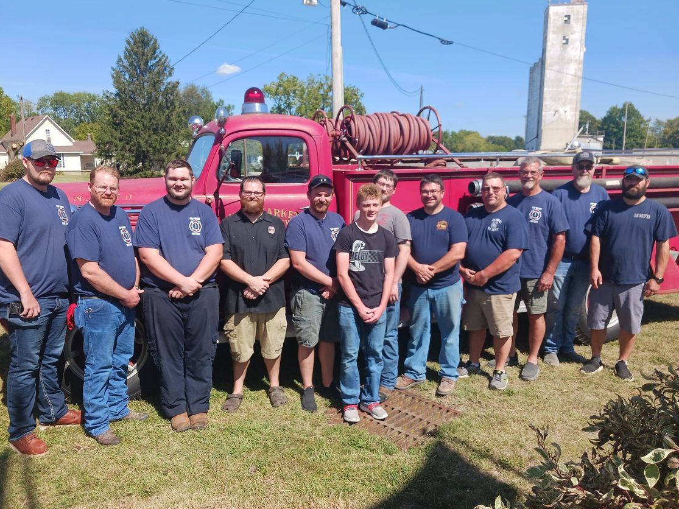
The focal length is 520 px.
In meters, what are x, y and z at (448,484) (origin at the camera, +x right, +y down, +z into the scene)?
(0.66, 1.39, 3.15)

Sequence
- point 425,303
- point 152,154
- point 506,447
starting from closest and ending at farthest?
point 506,447 → point 425,303 → point 152,154

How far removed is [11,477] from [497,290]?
3719 millimetres

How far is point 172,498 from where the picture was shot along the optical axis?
3004 mm

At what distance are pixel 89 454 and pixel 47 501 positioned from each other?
0.49 m

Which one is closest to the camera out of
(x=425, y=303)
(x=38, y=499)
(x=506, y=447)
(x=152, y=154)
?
(x=38, y=499)

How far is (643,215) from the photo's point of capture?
4497 mm

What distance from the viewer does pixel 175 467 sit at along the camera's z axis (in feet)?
10.9

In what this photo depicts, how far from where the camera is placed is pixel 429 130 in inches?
227

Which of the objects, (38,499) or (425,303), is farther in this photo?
(425,303)

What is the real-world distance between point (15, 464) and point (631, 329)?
16.1ft

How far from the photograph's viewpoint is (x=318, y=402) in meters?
4.27

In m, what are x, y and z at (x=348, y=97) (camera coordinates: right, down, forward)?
(0.58, -9.99, 33.32)

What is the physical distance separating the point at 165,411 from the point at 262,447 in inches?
32.4

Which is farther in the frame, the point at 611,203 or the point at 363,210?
the point at 611,203

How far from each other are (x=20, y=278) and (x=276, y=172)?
7.08ft

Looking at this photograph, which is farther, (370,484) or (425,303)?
(425,303)

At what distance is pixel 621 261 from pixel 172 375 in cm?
383

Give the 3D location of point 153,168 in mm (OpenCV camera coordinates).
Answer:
(-14705, -6798, 41000)

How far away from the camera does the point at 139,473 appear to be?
326 cm

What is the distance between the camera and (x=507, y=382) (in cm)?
462

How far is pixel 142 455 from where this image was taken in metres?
3.45

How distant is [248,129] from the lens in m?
4.51
